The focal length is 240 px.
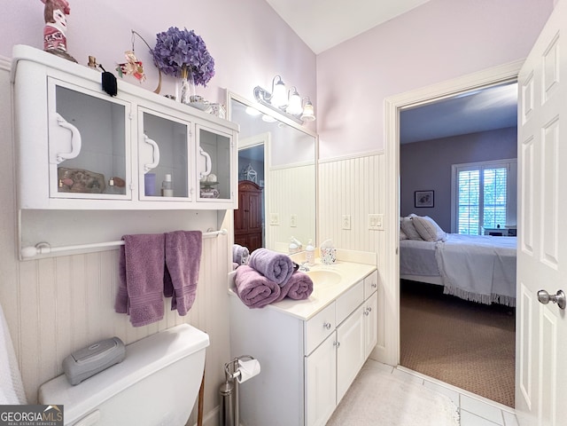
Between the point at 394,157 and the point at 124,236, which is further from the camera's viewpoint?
the point at 394,157

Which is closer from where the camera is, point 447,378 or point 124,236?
point 124,236

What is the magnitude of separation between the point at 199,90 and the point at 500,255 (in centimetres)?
333

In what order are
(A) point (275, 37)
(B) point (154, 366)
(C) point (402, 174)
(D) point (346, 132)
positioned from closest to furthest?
(B) point (154, 366), (A) point (275, 37), (D) point (346, 132), (C) point (402, 174)

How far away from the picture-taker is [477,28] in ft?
4.84

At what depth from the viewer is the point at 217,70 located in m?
1.30

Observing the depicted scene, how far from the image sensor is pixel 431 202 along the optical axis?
5.20 m

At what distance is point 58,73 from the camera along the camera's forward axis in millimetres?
652

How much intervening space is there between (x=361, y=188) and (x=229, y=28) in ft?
4.57

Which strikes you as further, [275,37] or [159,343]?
[275,37]

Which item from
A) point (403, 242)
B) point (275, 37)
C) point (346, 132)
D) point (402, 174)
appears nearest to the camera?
point (275, 37)

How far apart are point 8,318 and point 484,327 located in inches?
135

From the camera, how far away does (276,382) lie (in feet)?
3.78

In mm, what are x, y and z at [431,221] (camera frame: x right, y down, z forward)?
(2106, 120, 3395)

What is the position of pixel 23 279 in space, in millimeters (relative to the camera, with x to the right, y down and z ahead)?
(-817, 207, 747)

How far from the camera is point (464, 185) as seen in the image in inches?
193

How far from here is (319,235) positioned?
2.19 metres

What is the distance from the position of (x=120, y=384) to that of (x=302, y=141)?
1.86 metres

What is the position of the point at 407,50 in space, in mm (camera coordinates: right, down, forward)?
(904, -1181, 1728)

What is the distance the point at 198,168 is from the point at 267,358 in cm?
97

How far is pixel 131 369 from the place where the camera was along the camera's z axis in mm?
821

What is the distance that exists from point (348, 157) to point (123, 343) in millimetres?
1848

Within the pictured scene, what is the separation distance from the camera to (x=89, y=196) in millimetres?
720
